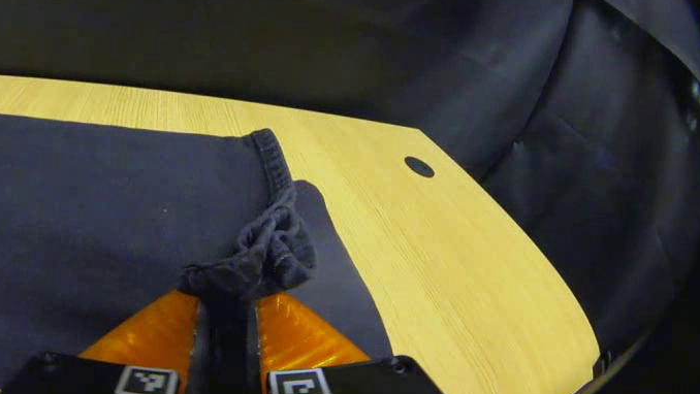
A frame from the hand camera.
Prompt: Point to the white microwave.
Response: Not visible.

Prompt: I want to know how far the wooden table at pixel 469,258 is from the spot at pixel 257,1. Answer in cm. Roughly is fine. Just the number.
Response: 41

